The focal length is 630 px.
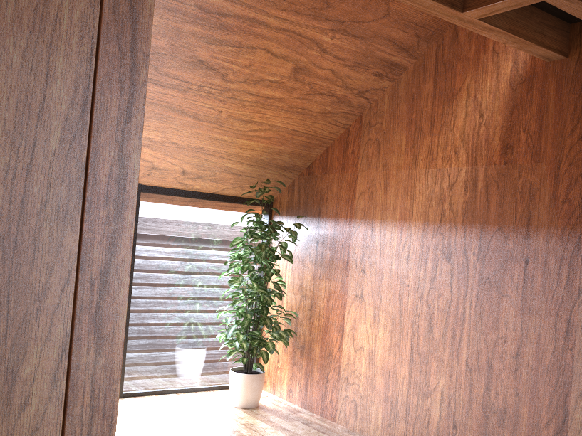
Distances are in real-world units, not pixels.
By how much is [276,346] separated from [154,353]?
96 cm

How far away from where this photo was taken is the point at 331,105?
4284 mm

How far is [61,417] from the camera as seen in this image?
1.34m

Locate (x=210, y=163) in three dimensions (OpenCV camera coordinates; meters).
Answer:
(-0.58, -0.39, 4.57)

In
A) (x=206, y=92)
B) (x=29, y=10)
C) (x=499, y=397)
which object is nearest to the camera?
(x=29, y=10)

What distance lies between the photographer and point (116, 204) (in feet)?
4.60

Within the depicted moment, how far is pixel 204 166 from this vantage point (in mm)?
4576

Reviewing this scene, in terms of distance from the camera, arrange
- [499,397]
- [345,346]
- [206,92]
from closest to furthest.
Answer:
1. [499,397]
2. [206,92]
3. [345,346]

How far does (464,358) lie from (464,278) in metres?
0.45

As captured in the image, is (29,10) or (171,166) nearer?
(29,10)

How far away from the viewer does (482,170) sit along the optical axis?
3.57 m

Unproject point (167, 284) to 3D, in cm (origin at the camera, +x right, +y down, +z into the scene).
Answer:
(-94, 51, 475)

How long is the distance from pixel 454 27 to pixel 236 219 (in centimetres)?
223

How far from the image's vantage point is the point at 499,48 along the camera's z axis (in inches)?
140

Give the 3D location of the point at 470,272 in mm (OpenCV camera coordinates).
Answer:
(1016, 311, 3570)

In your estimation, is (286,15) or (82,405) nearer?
(82,405)

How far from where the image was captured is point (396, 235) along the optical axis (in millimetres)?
4067

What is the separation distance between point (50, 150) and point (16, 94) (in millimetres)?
125

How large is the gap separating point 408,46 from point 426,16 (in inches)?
9.8

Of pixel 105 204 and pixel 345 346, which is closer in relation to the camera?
pixel 105 204

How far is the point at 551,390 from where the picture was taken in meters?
3.11

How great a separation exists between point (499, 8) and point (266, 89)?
1675 mm

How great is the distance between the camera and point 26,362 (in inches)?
51.1
